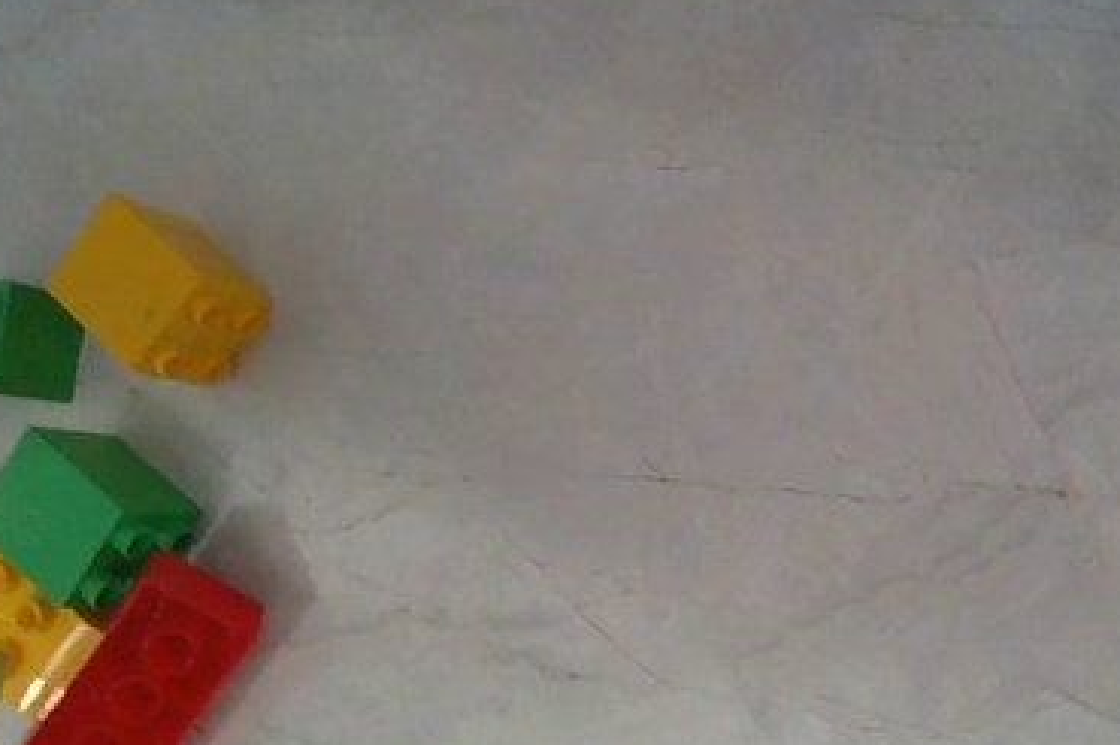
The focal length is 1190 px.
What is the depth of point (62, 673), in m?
0.32
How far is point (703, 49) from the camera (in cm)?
30.9
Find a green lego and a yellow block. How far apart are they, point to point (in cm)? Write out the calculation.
Green lego: at (74, 510), depth: about 30.4 cm
Yellow block: at (146, 283), depth: about 30.6 cm
Gap in the image plane: about 6.1 cm
Depth gap = 30.6 - 30.4 = 0.2 cm
Straight-line distance = sqrt(gap in the image plane^2 + depth gap^2) = sqrt(6.1^2 + 0.2^2) = 6.1 cm
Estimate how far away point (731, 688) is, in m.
0.29
